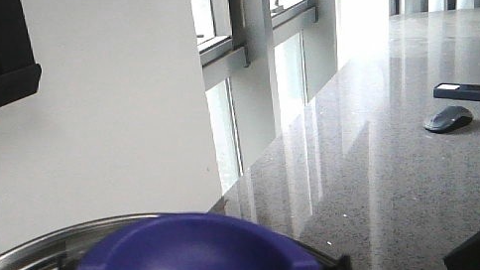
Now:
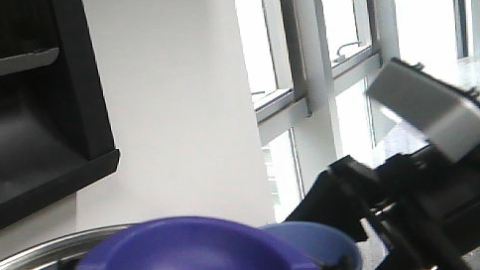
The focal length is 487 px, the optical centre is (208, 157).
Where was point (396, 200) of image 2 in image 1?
moved
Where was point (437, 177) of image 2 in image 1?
moved
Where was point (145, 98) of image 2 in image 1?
[72, 13]
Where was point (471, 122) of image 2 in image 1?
moved
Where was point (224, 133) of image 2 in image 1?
[165, 66]
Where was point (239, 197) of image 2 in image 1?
[180, 139]
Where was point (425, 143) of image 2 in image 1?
moved
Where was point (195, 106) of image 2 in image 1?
[133, 31]
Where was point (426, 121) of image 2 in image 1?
moved
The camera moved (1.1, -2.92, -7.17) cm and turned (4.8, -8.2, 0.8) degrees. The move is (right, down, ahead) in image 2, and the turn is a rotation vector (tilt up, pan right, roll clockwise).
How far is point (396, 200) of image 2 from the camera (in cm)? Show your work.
Match in image 1: it moved, so can't triangulate
Depth: about 28.7 cm
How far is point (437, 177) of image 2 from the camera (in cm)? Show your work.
Match in image 1: it moved, so can't triangulate
Depth: about 27.6 cm
